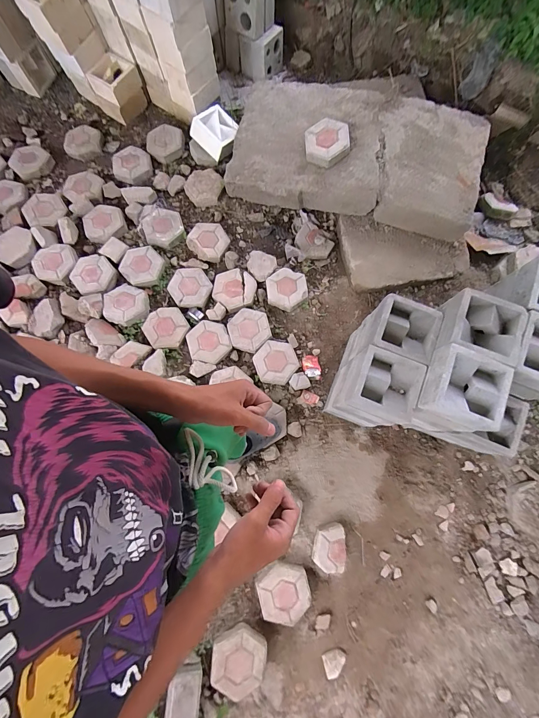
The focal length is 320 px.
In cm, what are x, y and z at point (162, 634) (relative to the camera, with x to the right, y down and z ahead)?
(-10.7, 27.4, 31.5)

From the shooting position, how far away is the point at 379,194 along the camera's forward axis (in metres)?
1.409

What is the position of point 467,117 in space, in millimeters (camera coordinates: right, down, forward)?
(908, -1111, 1450)

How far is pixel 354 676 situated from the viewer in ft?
4.002

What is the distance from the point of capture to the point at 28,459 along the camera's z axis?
0.658ft

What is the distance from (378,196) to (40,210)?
5.232ft

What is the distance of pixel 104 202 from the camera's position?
5.231 feet

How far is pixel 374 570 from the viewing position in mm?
1311

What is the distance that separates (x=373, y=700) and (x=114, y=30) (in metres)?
3.005

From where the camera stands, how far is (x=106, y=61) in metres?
1.600

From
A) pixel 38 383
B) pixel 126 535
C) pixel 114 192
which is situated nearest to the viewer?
pixel 38 383

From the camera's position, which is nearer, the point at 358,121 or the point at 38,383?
the point at 38,383

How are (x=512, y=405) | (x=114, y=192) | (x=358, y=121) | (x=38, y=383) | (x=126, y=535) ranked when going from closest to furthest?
(x=38, y=383), (x=126, y=535), (x=512, y=405), (x=358, y=121), (x=114, y=192)

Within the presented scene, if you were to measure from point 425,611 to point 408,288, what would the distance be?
1387mm

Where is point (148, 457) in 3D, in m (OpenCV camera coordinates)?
(-0.121, 0.099, 0.315)

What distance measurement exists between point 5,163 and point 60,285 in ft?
2.443

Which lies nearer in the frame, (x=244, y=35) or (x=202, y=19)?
(x=202, y=19)

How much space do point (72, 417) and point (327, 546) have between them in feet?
4.233

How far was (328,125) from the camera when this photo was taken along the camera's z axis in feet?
4.556

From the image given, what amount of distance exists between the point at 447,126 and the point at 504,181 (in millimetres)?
493

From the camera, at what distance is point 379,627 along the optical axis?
126.8 centimetres

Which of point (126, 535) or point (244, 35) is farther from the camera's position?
point (244, 35)

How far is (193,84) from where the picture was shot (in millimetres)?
1592
